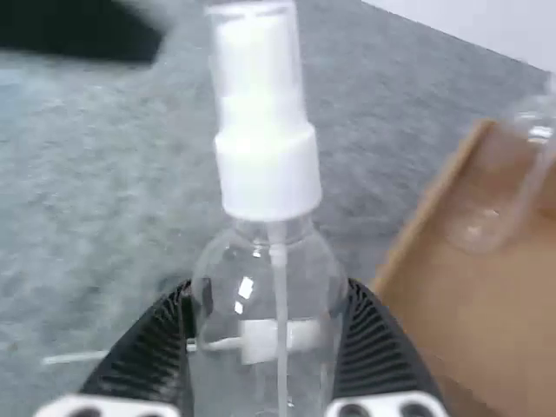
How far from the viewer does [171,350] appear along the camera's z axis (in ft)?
0.31

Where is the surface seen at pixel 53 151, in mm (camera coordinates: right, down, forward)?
(-183, -46, 309)

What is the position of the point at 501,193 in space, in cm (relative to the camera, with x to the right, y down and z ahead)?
(16.0, -1.2, 29.3)

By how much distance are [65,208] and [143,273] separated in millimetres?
83

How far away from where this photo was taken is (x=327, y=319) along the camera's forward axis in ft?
0.36

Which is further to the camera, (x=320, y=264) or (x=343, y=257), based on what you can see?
(x=343, y=257)

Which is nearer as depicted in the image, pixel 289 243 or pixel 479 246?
pixel 289 243

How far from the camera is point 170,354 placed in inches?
3.66

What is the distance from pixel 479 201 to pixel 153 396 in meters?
0.28

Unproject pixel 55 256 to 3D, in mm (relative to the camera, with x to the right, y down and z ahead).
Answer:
(-152, 31, 259)

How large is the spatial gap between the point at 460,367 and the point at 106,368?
236 mm

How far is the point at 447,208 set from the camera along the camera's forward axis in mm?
307

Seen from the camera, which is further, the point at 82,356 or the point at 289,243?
the point at 82,356

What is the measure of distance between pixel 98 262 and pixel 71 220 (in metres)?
0.04

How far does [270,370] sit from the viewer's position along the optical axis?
114 millimetres

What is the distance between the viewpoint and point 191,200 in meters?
0.28

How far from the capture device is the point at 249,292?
105mm

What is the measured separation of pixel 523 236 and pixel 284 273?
0.906 ft

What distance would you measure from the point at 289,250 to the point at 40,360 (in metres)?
0.20

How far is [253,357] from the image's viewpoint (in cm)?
11.1

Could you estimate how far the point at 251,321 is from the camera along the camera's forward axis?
0.349 ft
